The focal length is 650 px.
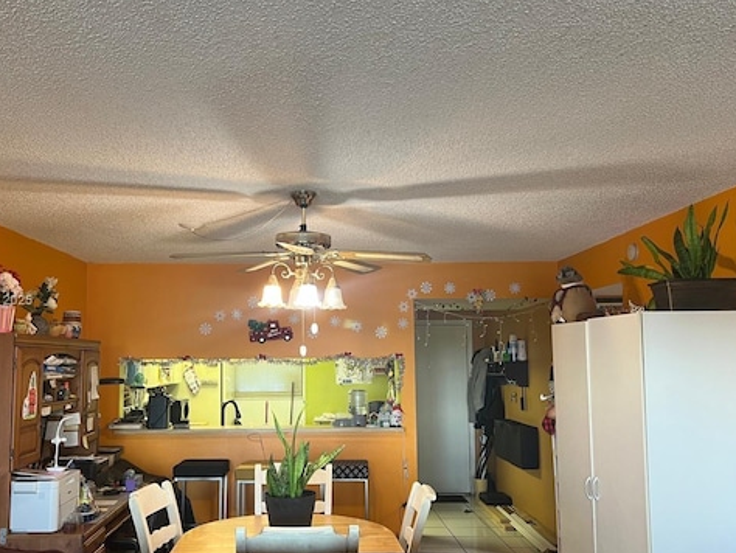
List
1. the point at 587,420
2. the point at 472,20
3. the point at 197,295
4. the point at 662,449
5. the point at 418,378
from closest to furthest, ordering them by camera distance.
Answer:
the point at 472,20
the point at 662,449
the point at 587,420
the point at 197,295
the point at 418,378

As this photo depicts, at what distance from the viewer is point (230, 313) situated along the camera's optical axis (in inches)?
220

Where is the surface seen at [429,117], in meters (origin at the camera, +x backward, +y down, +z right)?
(-2.31, -0.56, 0.21)

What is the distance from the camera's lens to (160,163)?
8.96 ft

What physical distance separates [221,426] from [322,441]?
1.00m

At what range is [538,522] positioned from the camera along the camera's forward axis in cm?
619

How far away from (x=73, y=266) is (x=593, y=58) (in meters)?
4.52

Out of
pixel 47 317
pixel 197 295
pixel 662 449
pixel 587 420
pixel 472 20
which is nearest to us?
pixel 472 20

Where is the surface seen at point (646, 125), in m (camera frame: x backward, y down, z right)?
(-2.45, -0.55, 1.01)

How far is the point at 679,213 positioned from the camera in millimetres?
3858

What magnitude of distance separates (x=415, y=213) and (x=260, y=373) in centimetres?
311

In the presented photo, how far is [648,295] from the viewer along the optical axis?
14.0 ft

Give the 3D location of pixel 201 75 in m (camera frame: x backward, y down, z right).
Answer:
(-1.92, -0.60, -0.50)

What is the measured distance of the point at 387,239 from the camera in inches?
179

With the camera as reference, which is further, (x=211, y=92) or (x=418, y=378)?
(x=418, y=378)

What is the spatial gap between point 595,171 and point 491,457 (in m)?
5.30

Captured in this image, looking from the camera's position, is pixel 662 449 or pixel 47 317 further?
pixel 47 317

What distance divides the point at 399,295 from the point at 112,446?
2758 millimetres

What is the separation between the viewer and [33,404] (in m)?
3.55

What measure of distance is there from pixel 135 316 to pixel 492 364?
3957 mm

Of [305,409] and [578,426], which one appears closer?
[578,426]

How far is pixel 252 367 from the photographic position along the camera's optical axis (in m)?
6.22

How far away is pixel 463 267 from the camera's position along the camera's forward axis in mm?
5765
